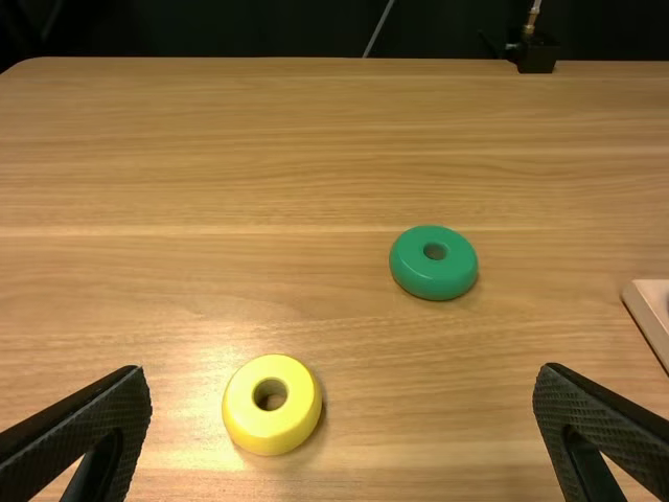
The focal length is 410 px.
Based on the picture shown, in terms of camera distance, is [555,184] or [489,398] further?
[555,184]

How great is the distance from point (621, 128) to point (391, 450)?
0.43 meters

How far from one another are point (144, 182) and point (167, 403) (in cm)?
20.9

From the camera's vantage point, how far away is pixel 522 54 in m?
0.53

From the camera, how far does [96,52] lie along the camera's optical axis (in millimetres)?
589

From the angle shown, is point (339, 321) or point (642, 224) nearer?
point (339, 321)

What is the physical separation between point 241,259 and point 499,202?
0.21 m

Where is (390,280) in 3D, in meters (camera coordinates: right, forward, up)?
(0.035, 0.273, -0.021)

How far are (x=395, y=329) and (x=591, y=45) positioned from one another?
0.58 m

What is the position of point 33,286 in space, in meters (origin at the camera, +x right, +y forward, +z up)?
(-0.200, 0.266, -0.024)

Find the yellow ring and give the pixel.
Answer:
(273,404)

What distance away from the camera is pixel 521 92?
0.49m

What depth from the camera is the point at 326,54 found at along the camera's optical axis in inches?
23.19

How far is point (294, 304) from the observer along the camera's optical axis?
25.8 cm

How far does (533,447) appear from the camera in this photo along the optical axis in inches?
7.77

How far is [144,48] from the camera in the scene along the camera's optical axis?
0.59 metres

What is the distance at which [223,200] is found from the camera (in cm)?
33.2

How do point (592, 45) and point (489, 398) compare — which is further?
point (592, 45)
